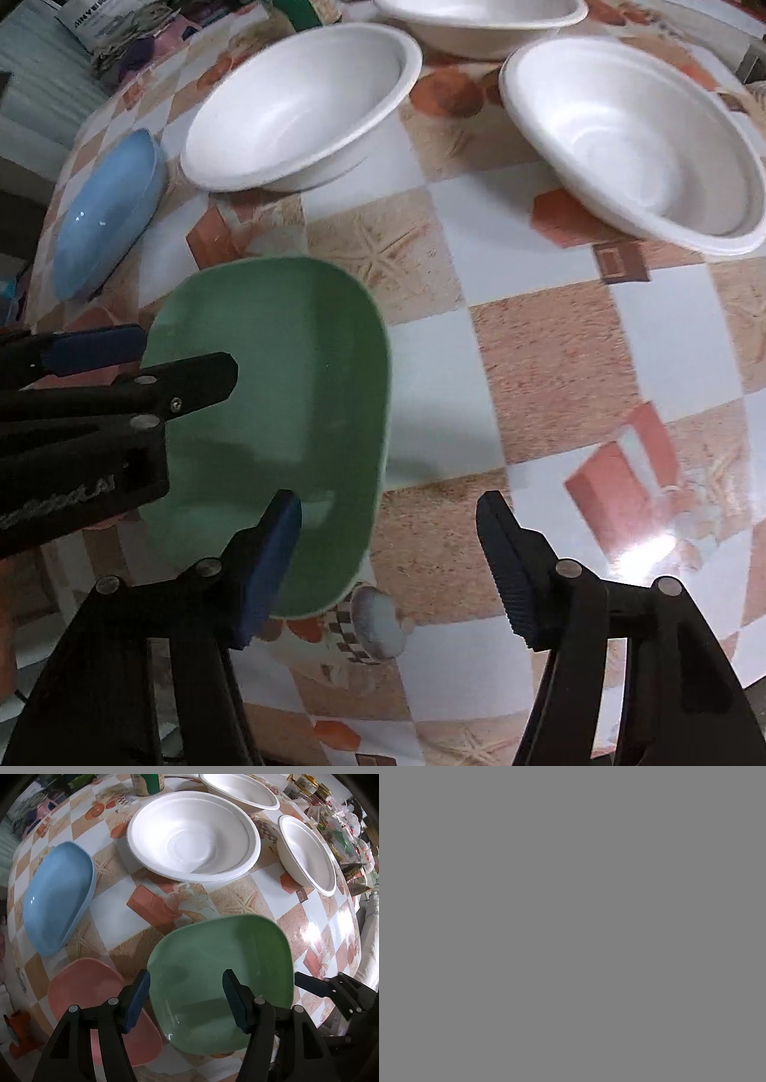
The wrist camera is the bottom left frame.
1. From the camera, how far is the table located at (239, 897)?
153 mm
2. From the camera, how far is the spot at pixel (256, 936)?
136 mm
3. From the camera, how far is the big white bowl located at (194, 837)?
148 mm
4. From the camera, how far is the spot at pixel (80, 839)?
143 mm
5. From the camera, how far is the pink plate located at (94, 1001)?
132 mm
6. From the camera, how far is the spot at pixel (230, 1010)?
144 mm
